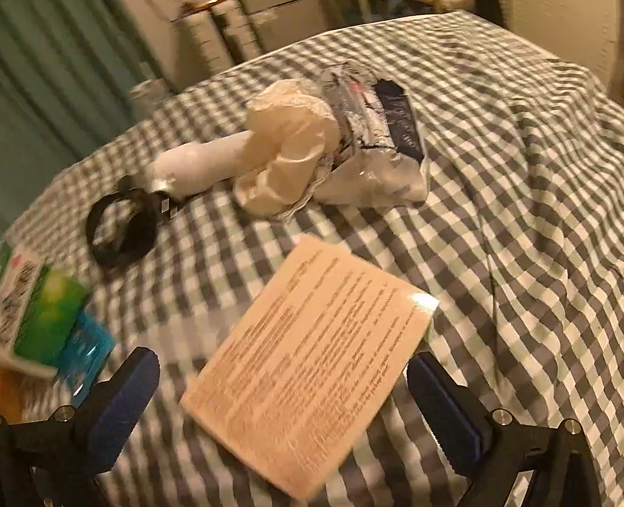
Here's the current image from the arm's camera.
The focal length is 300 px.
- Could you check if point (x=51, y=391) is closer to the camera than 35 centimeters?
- Yep.
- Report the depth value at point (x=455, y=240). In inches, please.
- 6.4 inches.
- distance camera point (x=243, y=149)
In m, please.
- 0.184 meters.
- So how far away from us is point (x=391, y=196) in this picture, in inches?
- 6.8 inches.
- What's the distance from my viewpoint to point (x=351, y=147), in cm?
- 16.6 centimeters.
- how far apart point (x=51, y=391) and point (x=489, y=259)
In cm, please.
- 34.6 centimeters.
